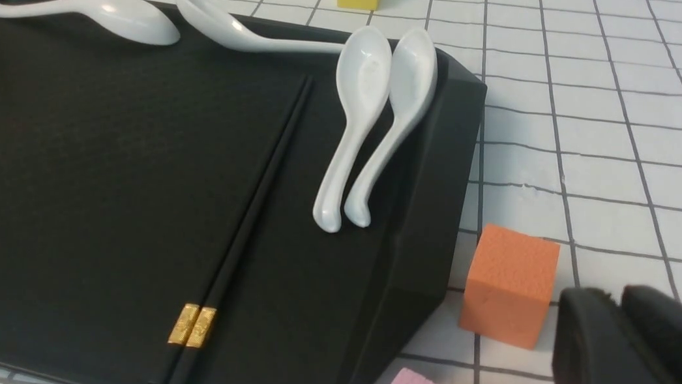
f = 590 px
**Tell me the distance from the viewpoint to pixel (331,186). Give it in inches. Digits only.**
12.7

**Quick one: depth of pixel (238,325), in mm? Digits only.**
278

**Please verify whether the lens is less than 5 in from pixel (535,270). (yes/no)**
No

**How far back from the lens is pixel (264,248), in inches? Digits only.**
12.2

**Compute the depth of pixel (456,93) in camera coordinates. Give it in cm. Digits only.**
35.5

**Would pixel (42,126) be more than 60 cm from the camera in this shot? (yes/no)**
No

